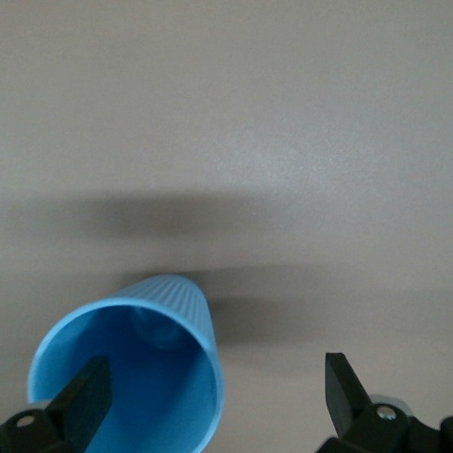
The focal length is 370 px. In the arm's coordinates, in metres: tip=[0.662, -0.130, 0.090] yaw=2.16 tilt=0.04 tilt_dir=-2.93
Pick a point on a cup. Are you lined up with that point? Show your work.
Cup: pixel (150, 362)
Spot straight below the gripper: (218, 360)
Offset right in the picture ≈ -0.047 m
Offset up in the picture ≈ -0.031 m
Picture right, in the arm's axes = (cos(yaw), sin(yaw)) = (cos(2.16), sin(2.16)) = (-0.556, 0.831)
Picture up, in the arm's axes = (-sin(yaw), cos(yaw)) = (-0.831, -0.556)
Move = offset right × picture right + offset up × picture up = -0.047 × (-0.556, 0.831) + (-0.031) × (-0.831, -0.556) = (0.052, -0.022) m
New position = tip + move = (0.662, -0.130) + (0.052, -0.022) = (0.714, -0.152) m
Length of the move = √(0.052² + (-0.022)²) = 0.056 m
Lined up (within 0.02 m)? 0.056 ≥ 0.02, so no
